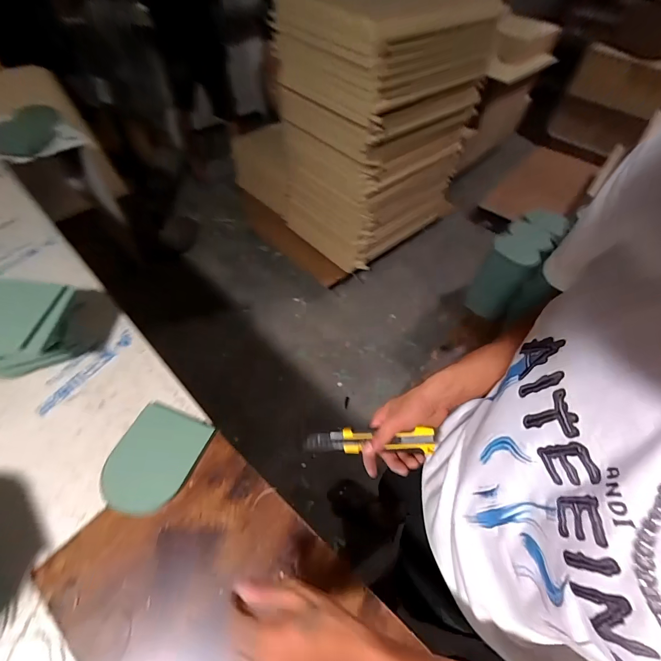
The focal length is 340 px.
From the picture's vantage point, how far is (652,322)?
0.185m

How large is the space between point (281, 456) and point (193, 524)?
88.2 centimetres

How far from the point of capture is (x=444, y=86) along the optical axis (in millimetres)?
1553

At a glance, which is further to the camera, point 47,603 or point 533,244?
point 533,244

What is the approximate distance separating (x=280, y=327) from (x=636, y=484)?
1.695m

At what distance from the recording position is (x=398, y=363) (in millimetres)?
1749

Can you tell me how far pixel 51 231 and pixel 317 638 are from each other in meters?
1.117

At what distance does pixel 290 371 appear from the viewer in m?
1.656

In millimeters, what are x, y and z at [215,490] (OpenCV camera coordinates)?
(-198, 275, 591)

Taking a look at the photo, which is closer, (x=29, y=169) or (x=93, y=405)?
(x=93, y=405)

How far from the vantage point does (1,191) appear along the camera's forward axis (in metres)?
1.021

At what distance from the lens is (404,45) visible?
4.178ft

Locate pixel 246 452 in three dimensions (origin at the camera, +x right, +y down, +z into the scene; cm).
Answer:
(-34.2, 49.5, 140.4)

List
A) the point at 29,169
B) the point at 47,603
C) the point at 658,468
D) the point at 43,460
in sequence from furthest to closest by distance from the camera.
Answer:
the point at 29,169 > the point at 43,460 > the point at 47,603 > the point at 658,468

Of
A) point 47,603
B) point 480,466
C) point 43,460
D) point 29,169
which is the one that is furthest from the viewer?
point 29,169

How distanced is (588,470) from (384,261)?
7.671ft

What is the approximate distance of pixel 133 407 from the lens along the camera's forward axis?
2.170ft

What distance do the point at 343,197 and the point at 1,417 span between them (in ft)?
4.954

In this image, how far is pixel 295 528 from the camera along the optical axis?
0.565m

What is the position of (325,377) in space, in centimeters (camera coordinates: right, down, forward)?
(-2.6, 22.6, 164.8)

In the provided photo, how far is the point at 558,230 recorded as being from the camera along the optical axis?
1569 mm

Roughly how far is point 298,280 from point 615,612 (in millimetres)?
1910
